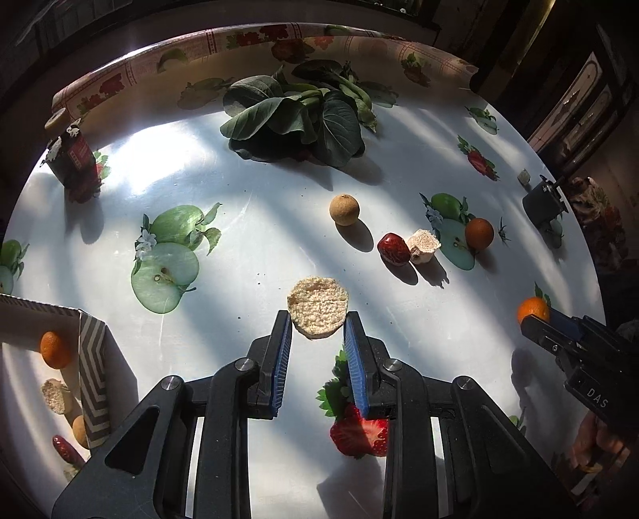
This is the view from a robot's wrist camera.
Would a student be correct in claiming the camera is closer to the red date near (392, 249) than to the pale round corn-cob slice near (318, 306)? no
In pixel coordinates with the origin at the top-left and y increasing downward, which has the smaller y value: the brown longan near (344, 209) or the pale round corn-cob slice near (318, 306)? the brown longan
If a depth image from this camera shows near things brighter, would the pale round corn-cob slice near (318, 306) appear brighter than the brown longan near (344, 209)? yes
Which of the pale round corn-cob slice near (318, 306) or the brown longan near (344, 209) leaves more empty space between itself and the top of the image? the pale round corn-cob slice
